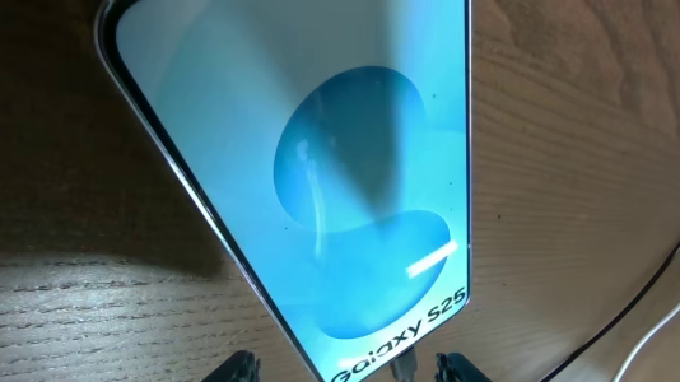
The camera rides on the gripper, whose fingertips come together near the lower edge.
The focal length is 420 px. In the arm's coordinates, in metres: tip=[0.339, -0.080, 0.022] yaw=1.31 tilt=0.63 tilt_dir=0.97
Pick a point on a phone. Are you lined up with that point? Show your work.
Phone: pixel (298, 97)
Where the gripper would land if it went straight down: (286, 303)
Gap right in the picture ≈ 0.006 m
Gap up in the picture ≈ 0.056 m
Picture right, in the arm's axes = (cos(yaw), sin(yaw)) = (cos(1.31), sin(1.31)) = (0.258, 0.966)
Picture up, in the arm's axes = (-sin(yaw), cos(yaw)) = (-0.966, 0.258)
Move = gap right × picture right + gap up × picture up = 0.006 × (0.258, 0.966) + 0.056 × (-0.966, 0.258) = (-0.053, 0.020) m
New position = tip + move = (0.339, -0.080) + (-0.053, 0.020) = (0.286, -0.060) m
Length of the move = √((-0.053)² + 0.020²) = 0.057 m
Lined up (within 0.02 m)? 0.057 ≥ 0.02, so no
